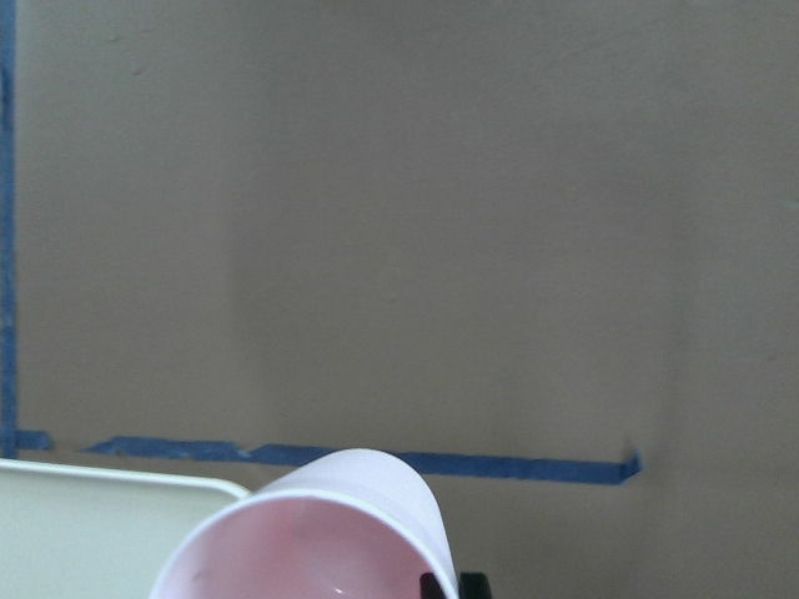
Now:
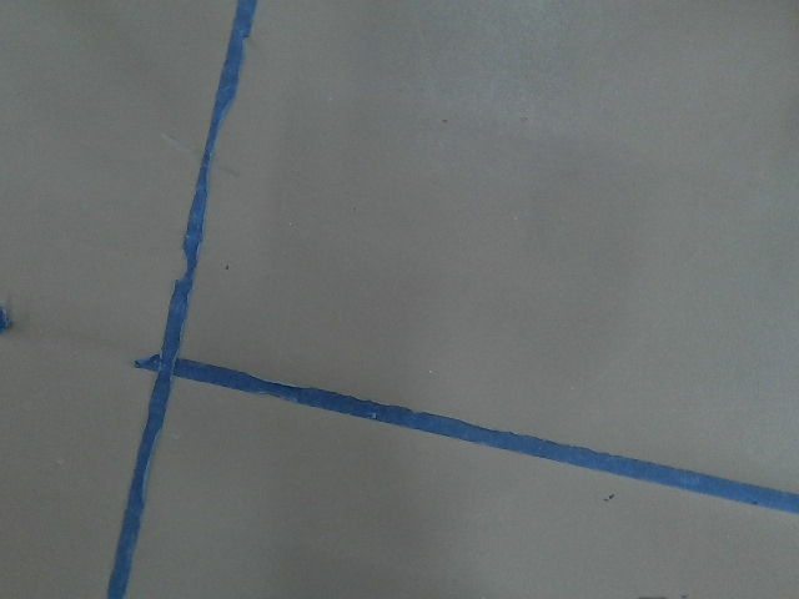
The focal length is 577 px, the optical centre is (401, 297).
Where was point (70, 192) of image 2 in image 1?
[671, 295]
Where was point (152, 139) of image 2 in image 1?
[767, 208]
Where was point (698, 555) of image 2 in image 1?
out of view
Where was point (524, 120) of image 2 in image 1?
out of view
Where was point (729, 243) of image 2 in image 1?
out of view
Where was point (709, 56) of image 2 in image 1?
out of view
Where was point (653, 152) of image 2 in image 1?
out of view
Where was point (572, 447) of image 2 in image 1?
out of view
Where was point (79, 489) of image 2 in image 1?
out of view
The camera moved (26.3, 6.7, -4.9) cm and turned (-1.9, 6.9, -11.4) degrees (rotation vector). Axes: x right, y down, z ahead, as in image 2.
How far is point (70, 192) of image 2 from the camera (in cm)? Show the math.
Match in image 1: (671, 295)
Lens distortion: small
Corrected for the turn = (671, 295) rotated by (1.9, -6.9, 11.4) degrees = (588, 321)
Parallax in x = 588 − 70 = 518 px
Pixels from centre = 588 − 401 = 187 px
Depth = (focal length × move right − pixels from centre × move ahead) ÷ parallax = (577 × 26.3 − 187 × (-4.9)) ÷ 518 = (15175.1 − (-916.3)) ÷ 518 = 16091.4 ÷ 518 = 31.1 cm
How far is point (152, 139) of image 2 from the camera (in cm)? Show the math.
Match in image 1: (767, 208)
Lens distortion: small
Corrected for the turn = (767, 208) rotated by (1.9, -6.9, 11.4) degrees = (689, 258)
Parallax in x = 689 − 152 = 537 px
Pixels from centre = 689 − 401 = 288 px
Depth = (focal length × move right − pixels from centre × move ahead) ÷ parallax = (577 × 26.3 − 288 × (-4.9)) ÷ 537 = (15175.1 − (-1411.2)) ÷ 537 = 16586.3 ÷ 537 = 30.9 cm
